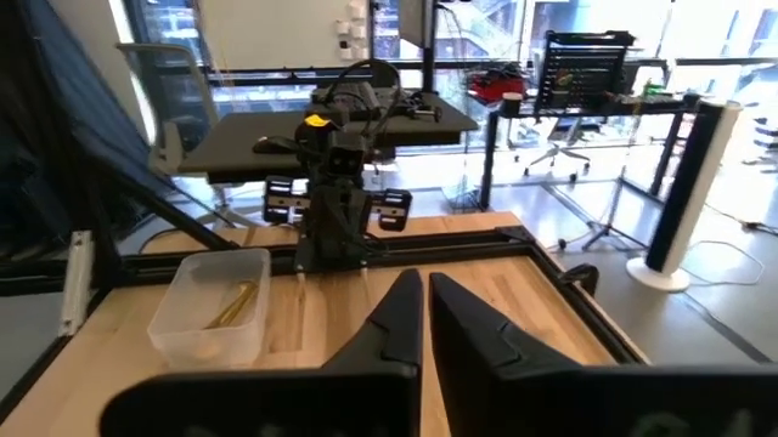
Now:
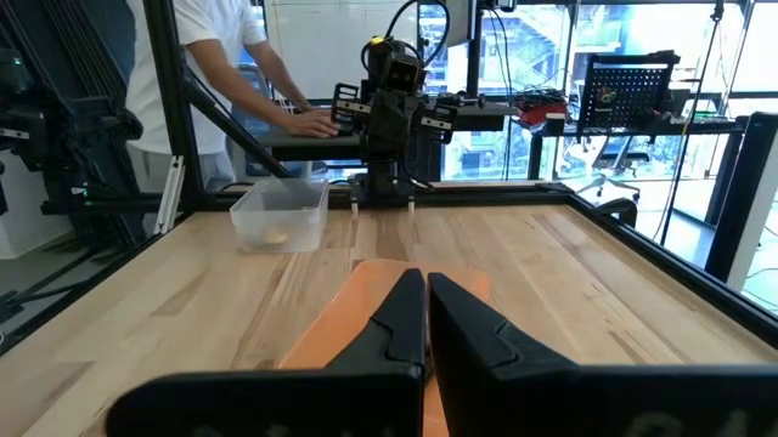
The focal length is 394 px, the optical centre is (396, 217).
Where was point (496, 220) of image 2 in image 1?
hidden
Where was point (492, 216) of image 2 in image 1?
hidden
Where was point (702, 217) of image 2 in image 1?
[646, 189]
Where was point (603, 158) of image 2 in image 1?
[558, 130]
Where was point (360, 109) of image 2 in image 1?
[297, 205]
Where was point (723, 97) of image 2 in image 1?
[670, 64]
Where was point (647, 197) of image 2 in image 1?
[596, 166]
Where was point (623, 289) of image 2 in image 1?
hidden
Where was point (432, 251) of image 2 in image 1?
hidden
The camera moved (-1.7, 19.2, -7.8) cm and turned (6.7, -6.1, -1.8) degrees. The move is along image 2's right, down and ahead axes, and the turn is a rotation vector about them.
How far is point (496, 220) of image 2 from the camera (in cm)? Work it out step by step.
Same point in image 1: hidden, so can't triangulate
Depth ≈ 69.7 cm
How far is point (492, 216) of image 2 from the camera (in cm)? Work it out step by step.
Same point in image 1: hidden, so can't triangulate
Depth ≈ 71.1 cm
